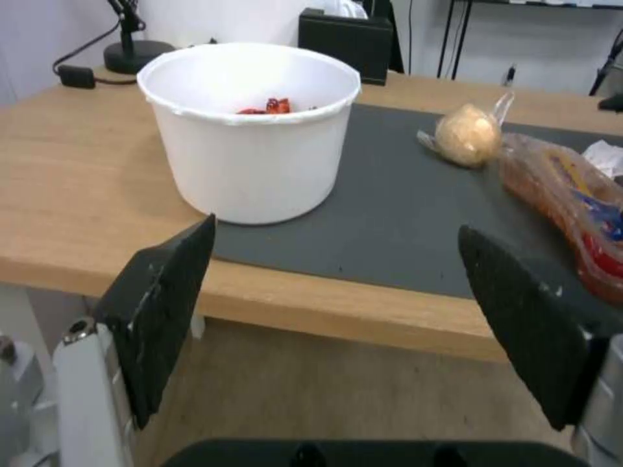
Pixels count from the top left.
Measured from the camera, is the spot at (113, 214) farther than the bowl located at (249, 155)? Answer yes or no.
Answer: yes
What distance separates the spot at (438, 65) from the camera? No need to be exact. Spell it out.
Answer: two thousand seven hundred sixteen millimetres
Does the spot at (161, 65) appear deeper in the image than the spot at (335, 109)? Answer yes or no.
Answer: yes
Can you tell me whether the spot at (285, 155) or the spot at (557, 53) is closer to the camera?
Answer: the spot at (285, 155)
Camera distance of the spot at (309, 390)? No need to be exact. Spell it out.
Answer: one thousand eighty-six millimetres
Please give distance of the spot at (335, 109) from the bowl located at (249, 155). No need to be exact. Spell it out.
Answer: eighty millimetres
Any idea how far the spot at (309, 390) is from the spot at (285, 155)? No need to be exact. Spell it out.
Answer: nine hundred thirty-four millimetres
